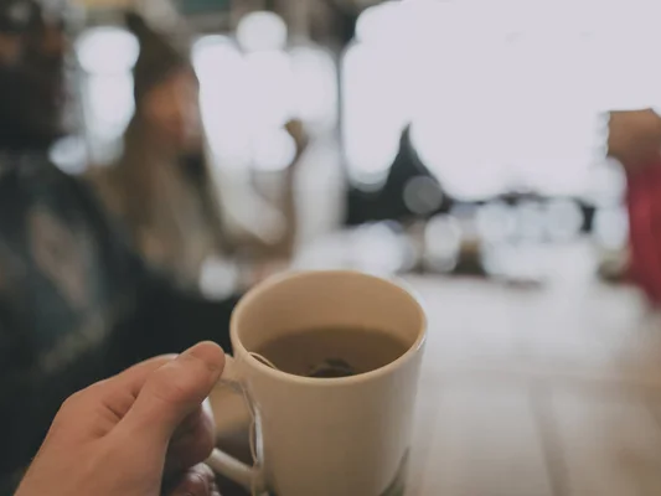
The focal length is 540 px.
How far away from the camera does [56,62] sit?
764 millimetres

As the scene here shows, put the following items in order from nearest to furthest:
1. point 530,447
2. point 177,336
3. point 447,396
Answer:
point 530,447, point 447,396, point 177,336

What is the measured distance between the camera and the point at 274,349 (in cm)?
33

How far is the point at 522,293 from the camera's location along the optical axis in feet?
2.67

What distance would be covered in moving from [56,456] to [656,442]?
43 cm

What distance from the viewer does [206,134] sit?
5.65 ft

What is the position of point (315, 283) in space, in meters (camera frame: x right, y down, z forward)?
(-0.01, 0.02, 0.35)

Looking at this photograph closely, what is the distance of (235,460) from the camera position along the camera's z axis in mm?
319

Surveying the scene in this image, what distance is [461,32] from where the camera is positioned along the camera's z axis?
5.40 ft

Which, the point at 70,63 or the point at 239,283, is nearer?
the point at 70,63

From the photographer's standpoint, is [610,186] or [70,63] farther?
[610,186]

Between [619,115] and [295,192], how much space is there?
1.35 meters

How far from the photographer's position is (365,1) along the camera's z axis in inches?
75.6

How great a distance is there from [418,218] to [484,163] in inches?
11.6

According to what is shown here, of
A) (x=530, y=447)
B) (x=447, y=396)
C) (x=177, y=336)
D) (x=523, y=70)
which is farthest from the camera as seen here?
(x=523, y=70)

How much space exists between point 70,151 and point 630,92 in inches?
59.9

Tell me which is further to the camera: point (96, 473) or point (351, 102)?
point (351, 102)

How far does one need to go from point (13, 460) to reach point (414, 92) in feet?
4.94

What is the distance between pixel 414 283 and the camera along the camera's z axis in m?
0.87

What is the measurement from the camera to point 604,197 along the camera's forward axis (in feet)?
5.52

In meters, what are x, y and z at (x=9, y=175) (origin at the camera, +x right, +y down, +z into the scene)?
(-0.45, -0.10, 0.75)

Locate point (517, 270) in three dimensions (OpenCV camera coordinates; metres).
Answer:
(0.35, 0.04, 1.01)

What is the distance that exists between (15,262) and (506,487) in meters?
0.62
